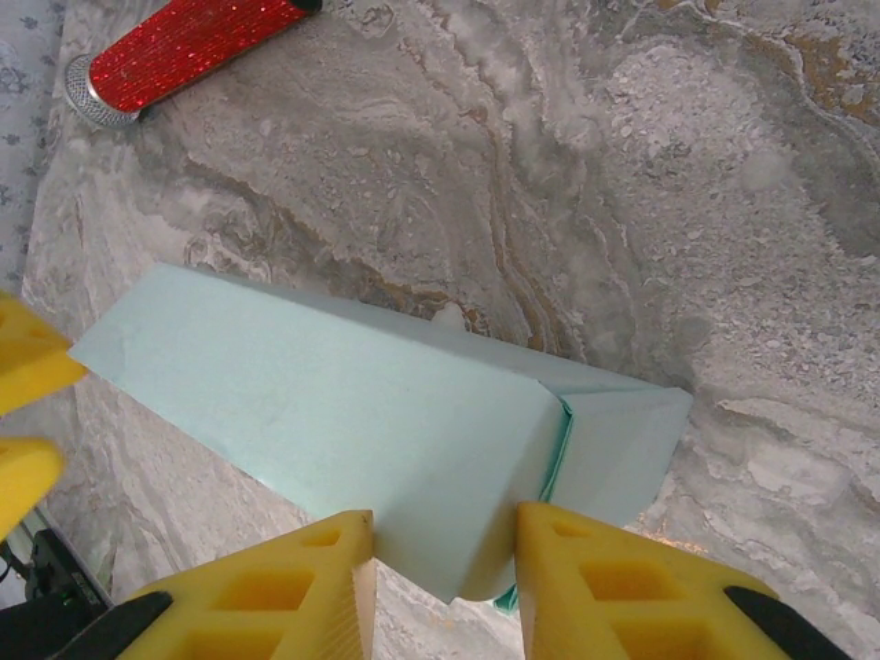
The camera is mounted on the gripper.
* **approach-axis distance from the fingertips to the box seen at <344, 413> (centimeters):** 2
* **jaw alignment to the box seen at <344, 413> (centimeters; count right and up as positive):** [-2, 1]
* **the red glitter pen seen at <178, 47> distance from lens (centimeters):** 32
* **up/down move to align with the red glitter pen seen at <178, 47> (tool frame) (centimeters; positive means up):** 9
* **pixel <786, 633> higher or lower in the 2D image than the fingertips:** lower
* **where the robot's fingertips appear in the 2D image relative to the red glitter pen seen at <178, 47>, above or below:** below
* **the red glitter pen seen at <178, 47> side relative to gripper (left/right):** left
